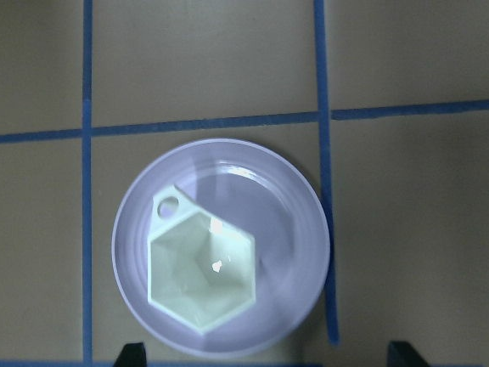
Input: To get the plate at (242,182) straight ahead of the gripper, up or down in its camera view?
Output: up
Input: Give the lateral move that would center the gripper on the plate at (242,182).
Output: left: 0.009 meters
